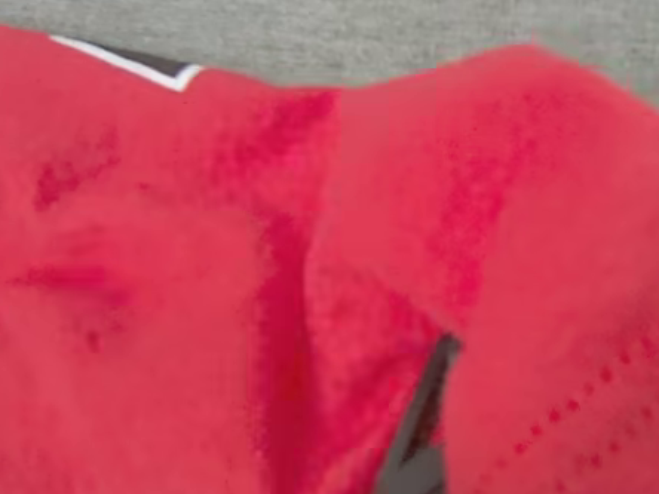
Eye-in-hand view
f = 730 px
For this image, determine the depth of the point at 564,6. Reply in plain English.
I'd estimate 14.2 centimeters.
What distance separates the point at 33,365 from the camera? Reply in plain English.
It's about 15.4 centimeters away.
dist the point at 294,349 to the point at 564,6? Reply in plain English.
8.5 centimeters
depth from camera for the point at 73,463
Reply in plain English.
Estimated at 14.8 centimeters.
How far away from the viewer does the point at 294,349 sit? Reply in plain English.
Looks like 13.9 centimeters.
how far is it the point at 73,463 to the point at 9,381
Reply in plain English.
Roughly 2.1 centimeters in a straight line.
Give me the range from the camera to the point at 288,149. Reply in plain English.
Close to 14.9 centimeters.
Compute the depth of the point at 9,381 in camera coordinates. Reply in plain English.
Around 15.6 centimeters.
